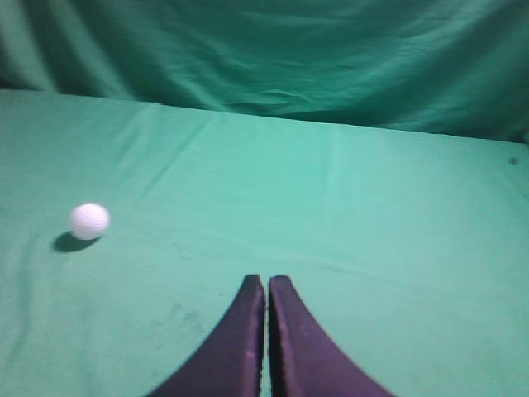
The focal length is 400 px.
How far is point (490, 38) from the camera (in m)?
0.583
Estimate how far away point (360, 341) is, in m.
0.365
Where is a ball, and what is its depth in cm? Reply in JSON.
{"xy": [91, 218], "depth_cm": 44.8}
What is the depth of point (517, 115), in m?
0.629
